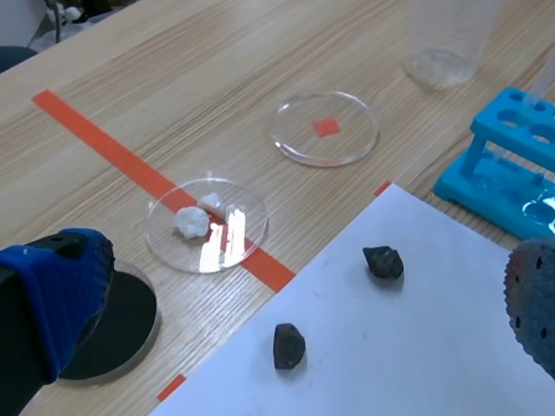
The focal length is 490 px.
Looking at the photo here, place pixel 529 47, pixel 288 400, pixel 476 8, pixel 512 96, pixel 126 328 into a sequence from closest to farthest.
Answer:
pixel 288 400 → pixel 126 328 → pixel 512 96 → pixel 476 8 → pixel 529 47

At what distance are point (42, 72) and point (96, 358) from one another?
0.332 metres

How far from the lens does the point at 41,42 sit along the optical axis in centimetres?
171.7

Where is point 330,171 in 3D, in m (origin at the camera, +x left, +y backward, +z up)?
(-0.043, -0.403, 0.029)

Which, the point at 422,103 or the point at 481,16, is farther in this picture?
the point at 422,103

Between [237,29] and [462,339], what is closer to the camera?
[462,339]

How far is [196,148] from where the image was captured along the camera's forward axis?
423 millimetres

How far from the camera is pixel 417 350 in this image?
0.993 ft

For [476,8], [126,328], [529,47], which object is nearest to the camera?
[126,328]

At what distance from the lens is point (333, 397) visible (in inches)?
11.12

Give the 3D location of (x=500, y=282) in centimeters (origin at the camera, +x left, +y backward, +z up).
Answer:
(-15.2, -33.6, -5.1)

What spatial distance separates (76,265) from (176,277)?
242 millimetres

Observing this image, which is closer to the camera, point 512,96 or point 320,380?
point 320,380

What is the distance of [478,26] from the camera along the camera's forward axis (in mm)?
431

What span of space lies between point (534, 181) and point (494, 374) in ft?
0.515

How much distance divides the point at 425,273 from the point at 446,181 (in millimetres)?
78

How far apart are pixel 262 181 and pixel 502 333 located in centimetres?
20.4

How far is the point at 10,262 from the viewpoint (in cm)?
8.6

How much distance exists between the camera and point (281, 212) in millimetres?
376

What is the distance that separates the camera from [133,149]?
42.2cm

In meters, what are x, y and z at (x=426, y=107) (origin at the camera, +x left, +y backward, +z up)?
(-0.133, -0.454, 0.090)

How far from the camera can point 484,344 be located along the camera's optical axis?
1.003 feet

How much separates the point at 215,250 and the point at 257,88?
19.0 centimetres
